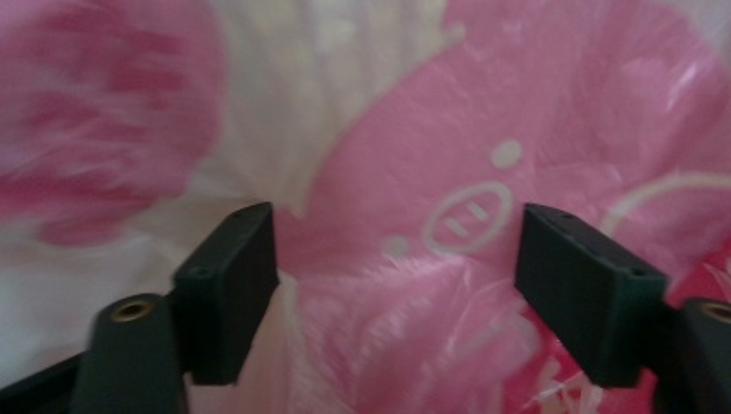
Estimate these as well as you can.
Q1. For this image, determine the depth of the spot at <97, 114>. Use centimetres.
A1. 10.7 cm

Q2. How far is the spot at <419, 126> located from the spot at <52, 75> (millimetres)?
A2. 92 mm

